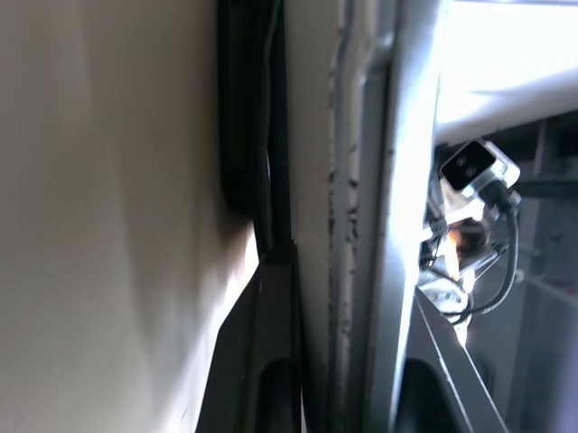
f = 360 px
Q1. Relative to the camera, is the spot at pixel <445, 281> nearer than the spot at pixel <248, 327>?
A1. no

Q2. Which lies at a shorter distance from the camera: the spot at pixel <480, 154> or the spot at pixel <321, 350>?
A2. spot at pixel <321, 350>

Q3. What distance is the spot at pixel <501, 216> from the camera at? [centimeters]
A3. 26.4

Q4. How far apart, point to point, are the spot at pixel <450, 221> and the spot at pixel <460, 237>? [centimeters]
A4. 2.4

